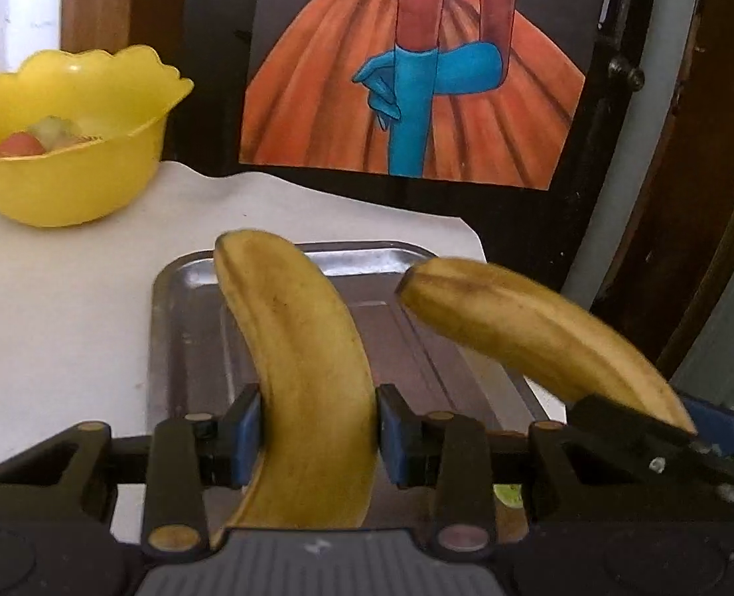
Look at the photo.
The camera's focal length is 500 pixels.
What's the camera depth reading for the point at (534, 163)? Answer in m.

approximately 0.874 m

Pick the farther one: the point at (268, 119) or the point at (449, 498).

the point at (268, 119)

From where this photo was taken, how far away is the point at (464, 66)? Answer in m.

approximately 0.724 m

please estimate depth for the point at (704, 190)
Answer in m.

approximately 0.656 m

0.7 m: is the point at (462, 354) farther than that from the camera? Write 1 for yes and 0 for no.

0

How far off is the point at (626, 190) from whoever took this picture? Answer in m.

approximately 0.881 m

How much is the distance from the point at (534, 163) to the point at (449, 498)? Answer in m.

approximately 0.904 m

